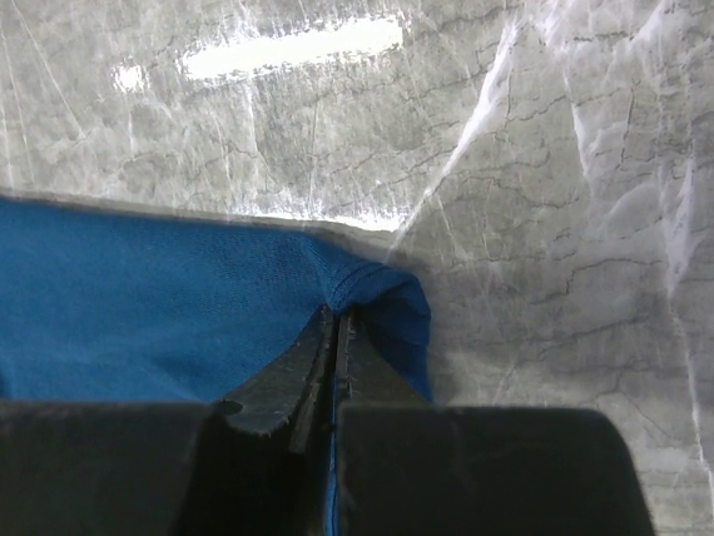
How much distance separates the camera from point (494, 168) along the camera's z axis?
0.386 feet

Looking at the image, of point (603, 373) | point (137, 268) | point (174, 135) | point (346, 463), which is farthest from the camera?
point (137, 268)

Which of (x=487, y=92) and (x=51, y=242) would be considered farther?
(x=51, y=242)

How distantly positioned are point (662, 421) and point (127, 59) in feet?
0.60

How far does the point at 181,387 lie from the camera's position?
0.20 metres

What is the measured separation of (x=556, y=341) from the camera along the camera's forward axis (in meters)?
0.13

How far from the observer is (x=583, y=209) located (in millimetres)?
114

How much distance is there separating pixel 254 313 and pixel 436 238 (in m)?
0.07

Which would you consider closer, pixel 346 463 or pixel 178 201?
pixel 346 463

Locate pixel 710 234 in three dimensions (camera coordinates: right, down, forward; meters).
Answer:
(0.077, -0.007, 0.105)

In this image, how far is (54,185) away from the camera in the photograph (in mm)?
186

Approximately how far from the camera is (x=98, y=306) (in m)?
0.20

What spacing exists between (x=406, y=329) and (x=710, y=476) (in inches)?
3.48

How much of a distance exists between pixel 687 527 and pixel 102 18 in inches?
8.87

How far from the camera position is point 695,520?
0.14 meters

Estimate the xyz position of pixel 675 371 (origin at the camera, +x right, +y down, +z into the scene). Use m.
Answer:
(0.079, 0.026, 0.121)

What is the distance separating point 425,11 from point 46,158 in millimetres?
151

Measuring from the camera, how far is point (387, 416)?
3.4 cm

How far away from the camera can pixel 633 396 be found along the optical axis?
12.9 cm

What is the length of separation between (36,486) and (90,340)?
209 mm

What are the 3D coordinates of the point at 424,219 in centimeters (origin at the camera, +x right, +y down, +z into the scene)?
(1.8, -1.3, 13.1)

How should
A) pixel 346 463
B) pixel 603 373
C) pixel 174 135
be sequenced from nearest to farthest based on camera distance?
pixel 346 463, pixel 603 373, pixel 174 135

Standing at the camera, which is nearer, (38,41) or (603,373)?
(603,373)
